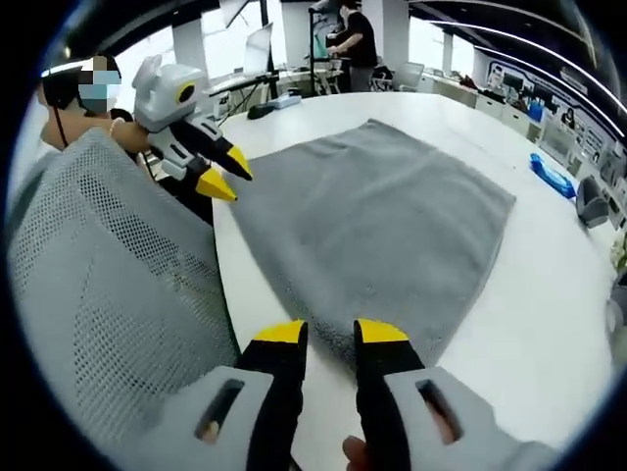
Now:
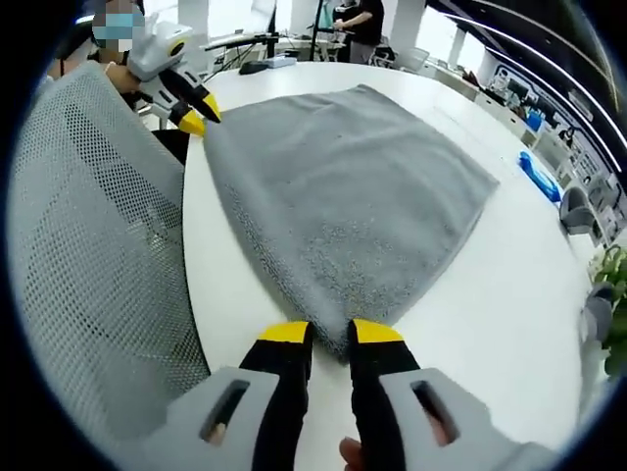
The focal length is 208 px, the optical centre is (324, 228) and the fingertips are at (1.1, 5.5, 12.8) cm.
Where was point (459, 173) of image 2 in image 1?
[477, 197]
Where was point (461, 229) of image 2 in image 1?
[486, 259]
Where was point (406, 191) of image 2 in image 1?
[430, 232]
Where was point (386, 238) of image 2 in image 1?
[417, 285]
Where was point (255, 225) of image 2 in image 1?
[298, 292]
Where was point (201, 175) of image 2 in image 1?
[234, 242]
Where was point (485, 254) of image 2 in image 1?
[509, 277]
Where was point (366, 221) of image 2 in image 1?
[397, 271]
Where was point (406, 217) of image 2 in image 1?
[433, 259]
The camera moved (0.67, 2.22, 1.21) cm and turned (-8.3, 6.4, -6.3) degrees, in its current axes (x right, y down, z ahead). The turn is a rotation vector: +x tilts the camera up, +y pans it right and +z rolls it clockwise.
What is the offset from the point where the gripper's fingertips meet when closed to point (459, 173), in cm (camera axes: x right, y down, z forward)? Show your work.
Match in image 1: (477, 197)
Lens distortion: too large to triangulate
Depth by eye: about 24.0 cm
Right of the camera: about 19.1 cm
Down from the camera: about -7.8 cm
From the fingertips = (right, down, depth) - fingertips = (19.1, -7.8, 24.0) - (1.1, 5.5, 12.8) = (18.0, -13.3, 11.2) cm
Would closing now pinch that exact spot? no
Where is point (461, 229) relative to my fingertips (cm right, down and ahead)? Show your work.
Match in image 1: (486, 259)
Lens distortion: too large to triangulate
Depth by eye: about 17.9 cm
Right of the camera: about 14.1 cm
Down from the camera: about 0.1 cm
From the fingertips = (right, down, depth) - fingertips = (14.1, 0.1, 17.9) - (1.1, 5.5, 12.8) = (13.0, -5.4, 5.1) cm
Would closing now pinch that exact spot? no
